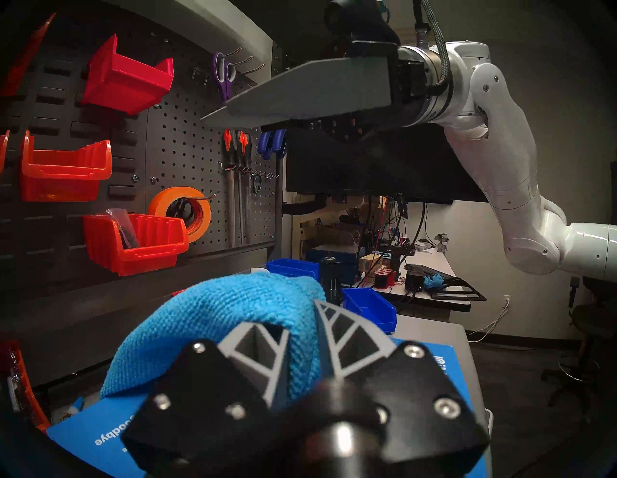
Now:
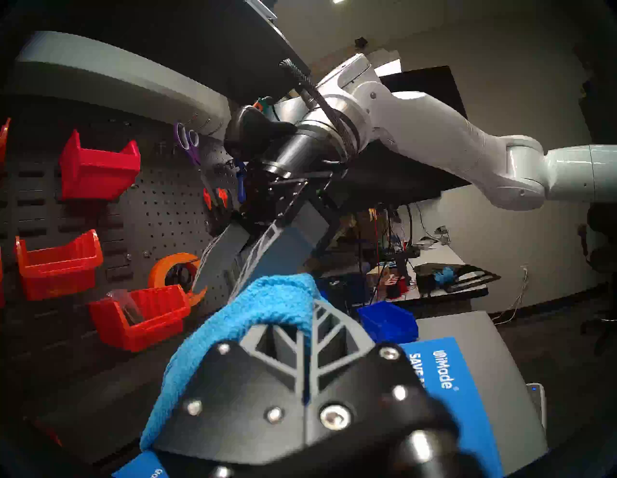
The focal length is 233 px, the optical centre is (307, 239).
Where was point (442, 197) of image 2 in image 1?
[452, 206]
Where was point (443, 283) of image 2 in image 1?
[430, 288]
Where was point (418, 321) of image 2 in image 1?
[398, 316]
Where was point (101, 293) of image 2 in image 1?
[100, 208]
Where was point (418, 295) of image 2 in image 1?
[403, 292]
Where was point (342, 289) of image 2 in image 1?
[334, 266]
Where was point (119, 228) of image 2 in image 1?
[132, 145]
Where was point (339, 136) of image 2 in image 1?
moved
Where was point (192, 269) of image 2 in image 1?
[196, 207]
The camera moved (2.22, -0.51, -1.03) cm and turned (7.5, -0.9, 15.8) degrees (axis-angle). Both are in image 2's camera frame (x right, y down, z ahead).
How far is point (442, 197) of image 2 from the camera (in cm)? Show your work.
Same point in image 1: (452, 206)
Lens distortion: too large to triangulate
Depth ≈ 213.9 cm
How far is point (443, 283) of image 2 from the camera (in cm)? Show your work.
Same point in image 1: (430, 288)
Lens distortion: small
With the camera's turn undone = (430, 288) rotated by (-7.5, 0.9, -15.8) degrees = (451, 283)
Parallax in x = 451 - 443 = 8 px, too small to triangulate
Depth ≈ 92.1 cm
